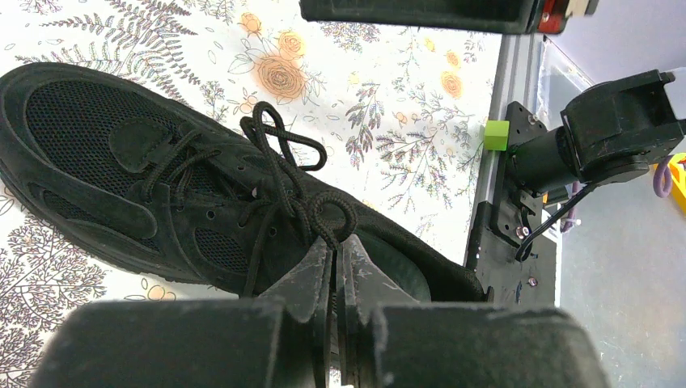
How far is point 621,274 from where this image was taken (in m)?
0.472

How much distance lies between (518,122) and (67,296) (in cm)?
47.8

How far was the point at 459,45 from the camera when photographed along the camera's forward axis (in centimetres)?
45.4

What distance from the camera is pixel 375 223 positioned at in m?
0.196

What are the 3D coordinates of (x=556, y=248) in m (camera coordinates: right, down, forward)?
(0.257, 0.062, 0.417)

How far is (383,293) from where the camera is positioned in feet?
0.268

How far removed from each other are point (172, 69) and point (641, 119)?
38.2 cm

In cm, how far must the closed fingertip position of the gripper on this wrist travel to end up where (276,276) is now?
3.7

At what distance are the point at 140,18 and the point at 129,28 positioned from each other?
0.012m

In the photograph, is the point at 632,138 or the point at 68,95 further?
the point at 632,138

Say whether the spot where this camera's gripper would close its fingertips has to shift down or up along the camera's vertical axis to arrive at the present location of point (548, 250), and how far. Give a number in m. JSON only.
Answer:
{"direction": "down", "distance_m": 0.043}

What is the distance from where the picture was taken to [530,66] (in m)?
0.527

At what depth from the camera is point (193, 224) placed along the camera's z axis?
16.0 cm

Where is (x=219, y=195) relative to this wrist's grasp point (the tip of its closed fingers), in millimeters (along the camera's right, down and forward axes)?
(-57, -20, 15)

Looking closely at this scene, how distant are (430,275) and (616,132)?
231 mm

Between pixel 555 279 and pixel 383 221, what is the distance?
0.305 m

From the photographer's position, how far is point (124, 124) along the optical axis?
164 mm

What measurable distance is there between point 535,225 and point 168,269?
0.379 meters

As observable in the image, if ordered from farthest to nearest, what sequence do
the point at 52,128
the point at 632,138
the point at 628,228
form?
the point at 628,228 > the point at 632,138 > the point at 52,128

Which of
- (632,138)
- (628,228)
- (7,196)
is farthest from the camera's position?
(628,228)

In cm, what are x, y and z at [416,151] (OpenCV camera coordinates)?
(7.3, -4.7, 35.6)

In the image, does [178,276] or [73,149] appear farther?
[178,276]

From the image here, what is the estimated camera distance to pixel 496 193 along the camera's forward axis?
0.389 meters

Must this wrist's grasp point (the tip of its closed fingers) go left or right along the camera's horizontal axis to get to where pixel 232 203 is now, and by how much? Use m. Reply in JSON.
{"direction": "left", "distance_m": 0.050}

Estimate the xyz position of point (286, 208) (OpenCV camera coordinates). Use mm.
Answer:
(-25, 4, 150)

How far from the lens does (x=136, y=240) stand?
0.546 feet

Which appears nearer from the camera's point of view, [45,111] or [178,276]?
[45,111]
